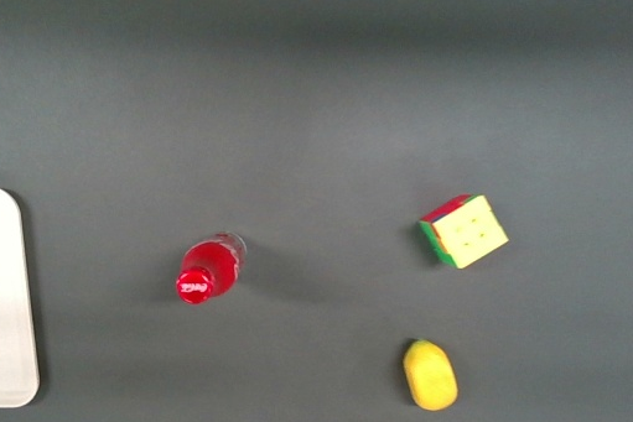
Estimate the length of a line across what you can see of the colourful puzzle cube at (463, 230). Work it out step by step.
Real span ≈ 6.9 cm
Edge pixels: (447, 201), (479, 258)
Span in the image = √((479 - 447)² + (258 - 201)²) = 65 px
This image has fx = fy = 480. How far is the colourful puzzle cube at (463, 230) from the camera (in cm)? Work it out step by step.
Depth = focal length × real span / span in the image = 480 × 6.9 / 65 = 51.0 cm
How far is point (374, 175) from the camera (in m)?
0.530
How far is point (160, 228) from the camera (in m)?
0.544
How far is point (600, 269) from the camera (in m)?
0.547
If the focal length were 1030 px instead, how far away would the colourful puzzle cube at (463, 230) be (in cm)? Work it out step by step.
Depth = focal length × real span / span in the image = 1030 × 6.9 / 65 = 109.3 cm
